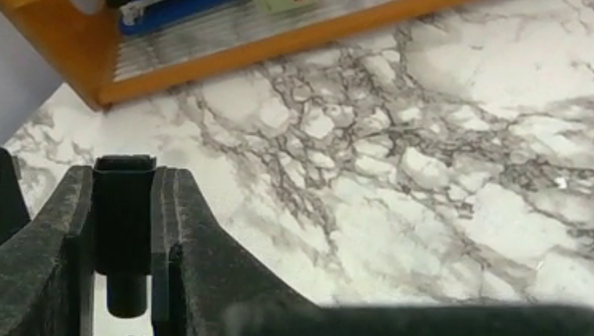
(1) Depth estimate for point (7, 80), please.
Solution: 69.4cm
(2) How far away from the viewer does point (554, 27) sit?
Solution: 52.7cm
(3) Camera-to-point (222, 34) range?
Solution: 64.3cm
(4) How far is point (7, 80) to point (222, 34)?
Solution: 24.6cm
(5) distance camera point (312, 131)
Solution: 55.1cm
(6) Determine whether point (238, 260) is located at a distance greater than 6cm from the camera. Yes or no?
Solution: Yes
